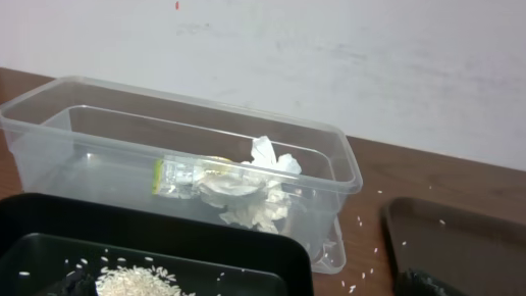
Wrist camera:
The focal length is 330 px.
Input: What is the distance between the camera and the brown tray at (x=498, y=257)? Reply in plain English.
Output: It's about 37.9 centimeters away.
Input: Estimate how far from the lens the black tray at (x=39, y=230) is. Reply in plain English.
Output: I'd say 30.1 centimeters.
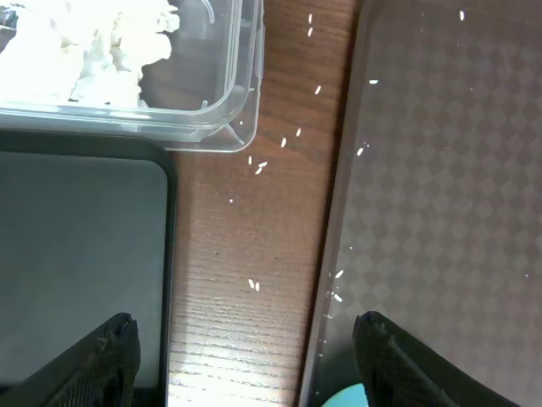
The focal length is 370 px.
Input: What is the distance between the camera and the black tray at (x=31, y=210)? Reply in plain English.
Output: It's about 24.3 centimeters away.
